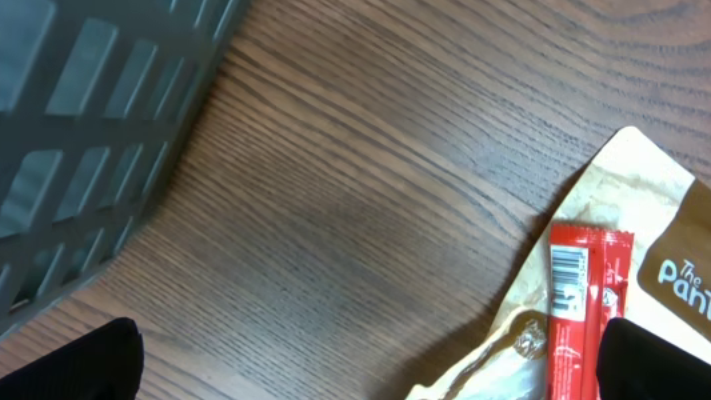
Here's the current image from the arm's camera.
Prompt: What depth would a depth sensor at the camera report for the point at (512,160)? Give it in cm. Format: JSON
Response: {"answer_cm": 21.7}

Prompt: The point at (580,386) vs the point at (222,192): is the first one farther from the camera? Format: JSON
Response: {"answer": false}

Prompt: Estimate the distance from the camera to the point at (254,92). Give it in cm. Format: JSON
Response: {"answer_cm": 22.6}

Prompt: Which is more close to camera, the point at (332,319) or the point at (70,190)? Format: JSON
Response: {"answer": "point at (70,190)"}

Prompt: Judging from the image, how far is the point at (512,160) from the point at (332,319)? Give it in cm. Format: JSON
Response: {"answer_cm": 12.6}

